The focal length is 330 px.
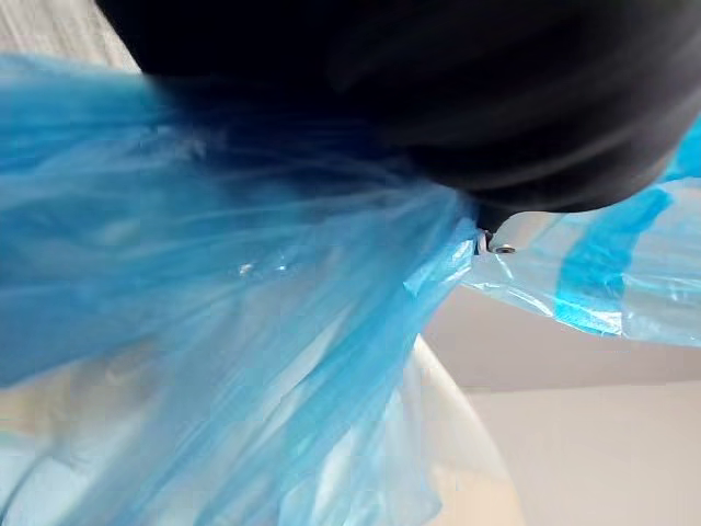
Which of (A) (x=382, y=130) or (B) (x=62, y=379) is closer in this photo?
(A) (x=382, y=130)

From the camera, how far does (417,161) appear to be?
0.076m

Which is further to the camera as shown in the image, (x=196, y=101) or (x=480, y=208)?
(x=196, y=101)

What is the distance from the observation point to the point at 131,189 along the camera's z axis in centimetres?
16.0

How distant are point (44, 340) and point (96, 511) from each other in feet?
0.260

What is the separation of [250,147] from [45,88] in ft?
0.382

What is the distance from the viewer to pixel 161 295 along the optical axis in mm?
166

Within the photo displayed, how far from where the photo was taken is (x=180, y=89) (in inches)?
5.82

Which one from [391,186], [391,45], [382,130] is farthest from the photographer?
[391,186]

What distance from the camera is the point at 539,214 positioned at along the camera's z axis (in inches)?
3.24

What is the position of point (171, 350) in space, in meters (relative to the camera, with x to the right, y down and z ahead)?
(-0.093, 0.038, 0.165)

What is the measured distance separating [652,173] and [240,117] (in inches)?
5.38

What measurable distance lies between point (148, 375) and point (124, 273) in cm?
5.1

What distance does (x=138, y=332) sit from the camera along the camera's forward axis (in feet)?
0.528

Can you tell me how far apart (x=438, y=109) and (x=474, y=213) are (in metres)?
0.049

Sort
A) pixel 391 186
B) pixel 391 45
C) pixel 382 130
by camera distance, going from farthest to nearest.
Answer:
pixel 391 186 → pixel 382 130 → pixel 391 45

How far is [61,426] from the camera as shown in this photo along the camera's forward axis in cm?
14.3

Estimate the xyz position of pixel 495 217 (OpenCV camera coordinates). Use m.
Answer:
(0.038, -0.015, 0.089)

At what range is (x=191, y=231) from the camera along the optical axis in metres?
0.166

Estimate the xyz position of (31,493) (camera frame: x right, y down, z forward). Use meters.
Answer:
(-0.137, 0.092, 0.135)

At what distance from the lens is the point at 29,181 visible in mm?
146

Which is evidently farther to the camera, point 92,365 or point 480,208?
point 92,365
